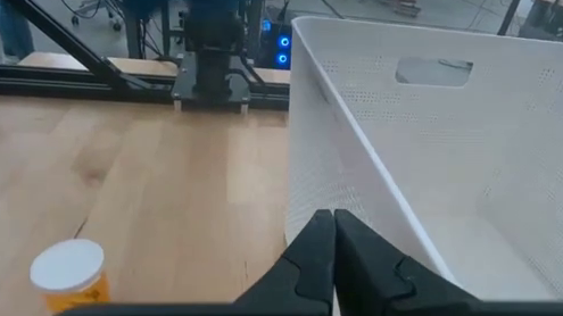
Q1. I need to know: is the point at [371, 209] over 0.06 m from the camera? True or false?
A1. true

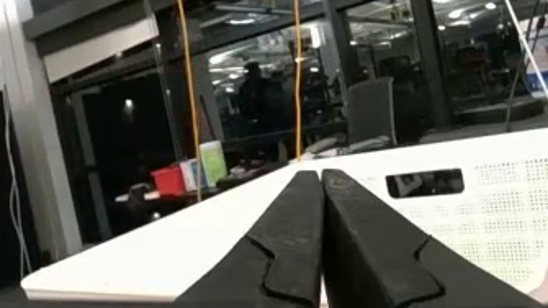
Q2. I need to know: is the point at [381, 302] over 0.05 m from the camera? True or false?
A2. true

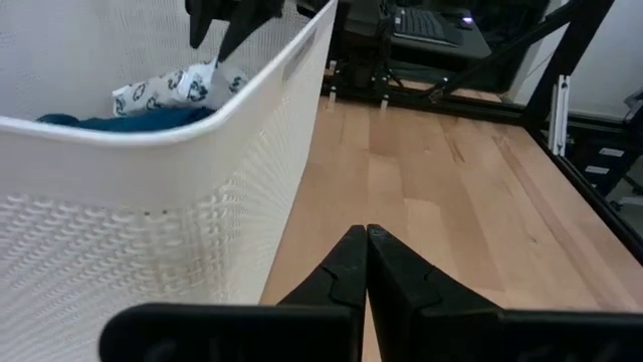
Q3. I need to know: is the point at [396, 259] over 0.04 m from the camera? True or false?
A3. true

